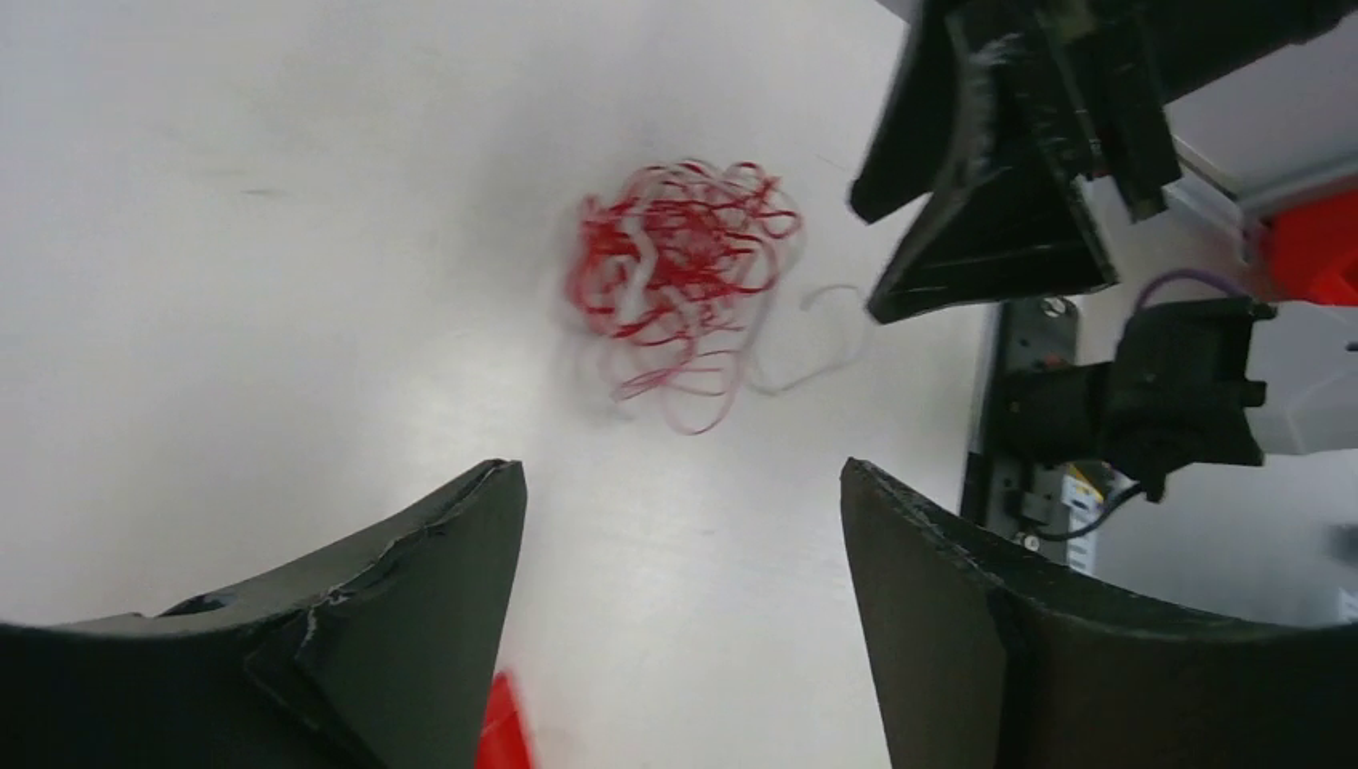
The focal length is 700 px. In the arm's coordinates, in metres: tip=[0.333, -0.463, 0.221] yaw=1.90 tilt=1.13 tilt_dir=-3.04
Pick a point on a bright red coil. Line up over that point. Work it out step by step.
Bright red coil: pixel (700, 225)
Where the gripper would land: (500, 511)
Gap right in the image: about 0.099 m
Gap up in the image: about 0.161 m
Image right, in the arm's axes = (cos(yaw), sin(yaw)) = (cos(1.90), sin(1.90)) = (-0.323, 0.946)
Image up, in the arm's axes = (-sin(yaw), cos(yaw)) = (-0.946, -0.323)
Move = gap right * image right + gap up * image up = 0.099 * (-0.323, 0.946) + 0.161 * (-0.946, -0.323) = (-0.184, 0.042) m
Target = tip + move = (0.333, -0.463) + (-0.184, 0.042) = (0.149, -0.421) m
Distance to move = sqrt((-0.184)^2 + 0.042^2) = 0.189 m
Lined up already (within 0.02 m)? 0.189 >= 0.02, so no
